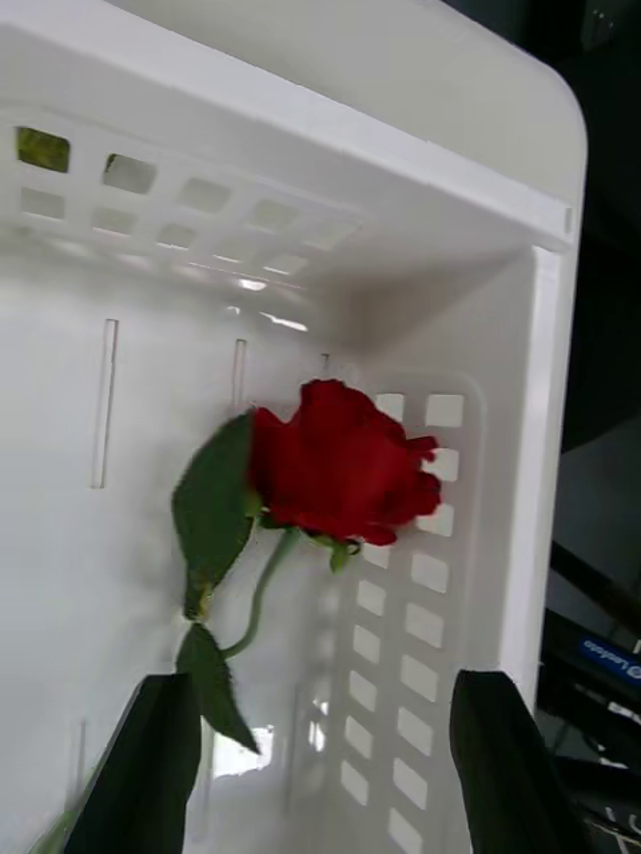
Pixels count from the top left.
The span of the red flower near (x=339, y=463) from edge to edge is 7.0 cm.
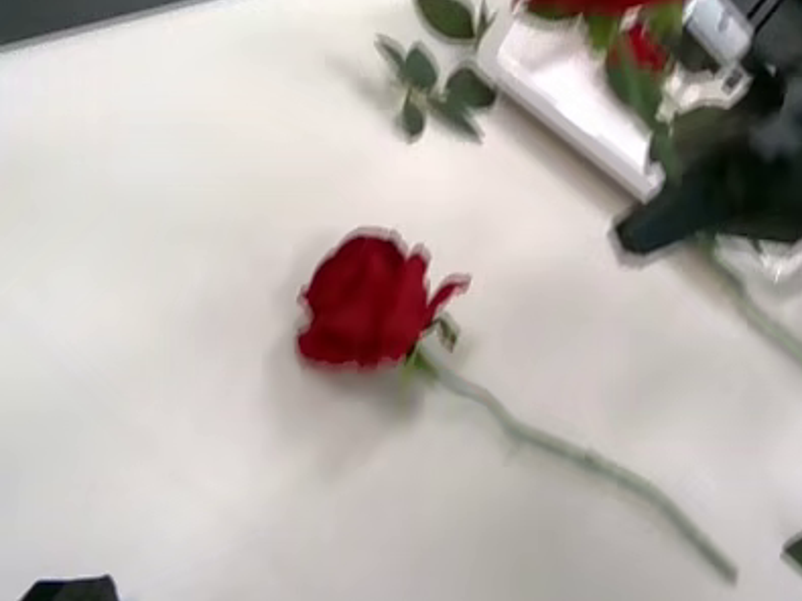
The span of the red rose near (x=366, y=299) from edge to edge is 7.9 cm.
